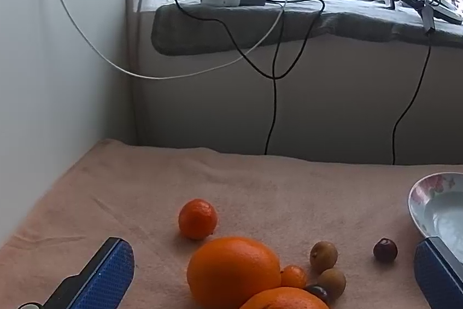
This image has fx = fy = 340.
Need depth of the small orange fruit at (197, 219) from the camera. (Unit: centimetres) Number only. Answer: 32.0
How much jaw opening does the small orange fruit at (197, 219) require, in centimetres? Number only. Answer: 3.9
